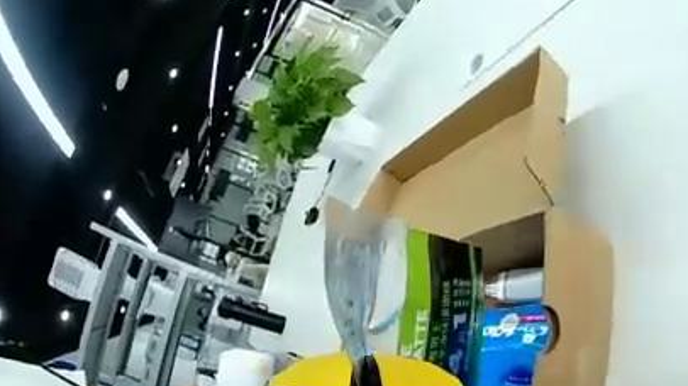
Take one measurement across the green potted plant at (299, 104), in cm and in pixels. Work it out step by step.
Real size ≈ 30.7 cm
Edge pixels: (261, 151), (338, 59)
Apparent size = √((338 - 261)² + (151 - 59)²) = 120 px
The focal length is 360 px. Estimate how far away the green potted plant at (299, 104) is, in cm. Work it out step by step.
Depth = focal length · real size / apparent size = 360 · 30.7 / 120 = 92.1 cm
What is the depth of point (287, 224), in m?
1.804
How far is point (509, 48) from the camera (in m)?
0.466
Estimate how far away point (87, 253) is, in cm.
290.4
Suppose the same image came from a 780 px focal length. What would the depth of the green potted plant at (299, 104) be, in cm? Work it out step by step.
Depth = focal length · real size / apparent size = 780 · 30.7 / 120 = 199.6 cm
